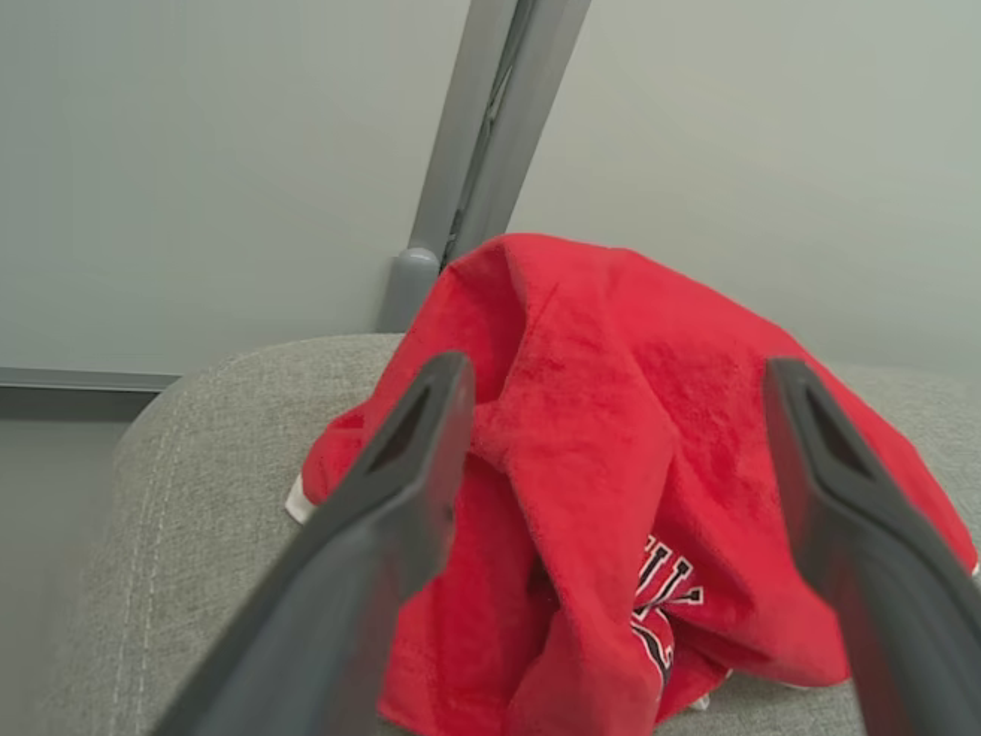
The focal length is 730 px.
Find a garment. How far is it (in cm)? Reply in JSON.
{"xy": [620, 590], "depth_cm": 16.6}
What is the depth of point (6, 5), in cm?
42.1
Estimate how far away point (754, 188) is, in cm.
68.9
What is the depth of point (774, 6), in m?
0.578
